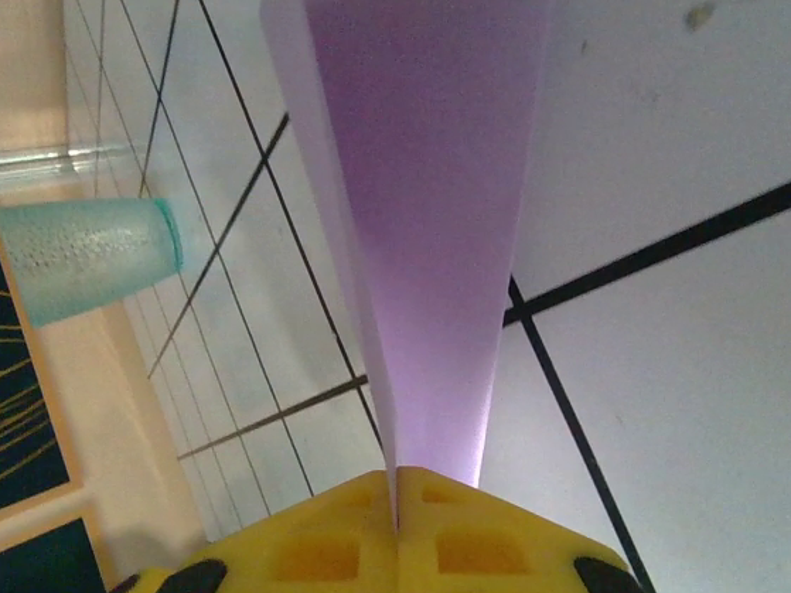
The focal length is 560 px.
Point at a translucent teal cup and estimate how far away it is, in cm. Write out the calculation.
Location: (94, 254)
Edge pixels: (11, 270), (171, 217)
Apparent span = sqrt((171 - 11)^2 + (270 - 217)^2) = 169 px
True span: about 9.8 cm
Distance = focal length * true span / apparent span = 560 * 9.8 / 169 = 32.5 cm
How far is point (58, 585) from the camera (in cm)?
61.6
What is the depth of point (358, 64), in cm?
14.8
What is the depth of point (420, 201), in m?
0.146
